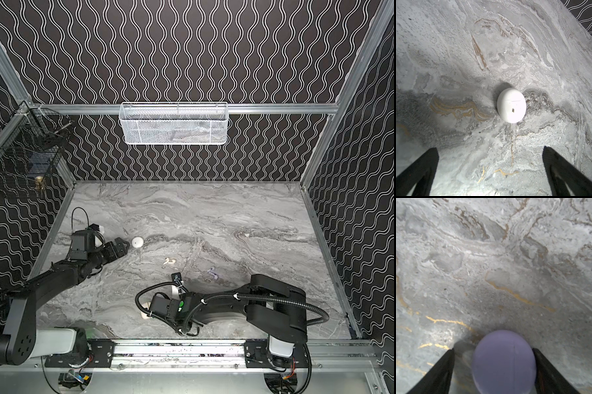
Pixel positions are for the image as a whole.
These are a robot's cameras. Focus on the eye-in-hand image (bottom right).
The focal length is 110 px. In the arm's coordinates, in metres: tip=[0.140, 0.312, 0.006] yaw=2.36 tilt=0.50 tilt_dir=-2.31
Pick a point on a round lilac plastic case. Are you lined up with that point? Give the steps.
Round lilac plastic case: pixel (503, 361)
Spot straight below the gripper: (491, 355)
Gap right in the picture ≈ 0.009 m
Gap up in the picture ≈ 0.006 m (measured parallel to the ground, though from here the point appears below the landing spot)
Picture right, in the arm's axes = (cos(yaw), sin(yaw)) = (cos(2.36), sin(2.36)) = (-0.710, 0.704)
Picture up, in the arm's axes = (-sin(yaw), cos(yaw)) = (-0.704, -0.710)
Move = gap right * picture right + gap up * picture up = 0.009 * (-0.710, 0.704) + 0.006 * (-0.704, -0.710) = (-0.011, 0.002) m
New position = tip + move = (0.140, 0.312) + (-0.011, 0.002) = (0.129, 0.314) m
Length of the move = sqrt((-0.011)^2 + 0.002^2) = 0.011 m
Lined up (within 0.02 m)? 0.011 < 0.02, so yes
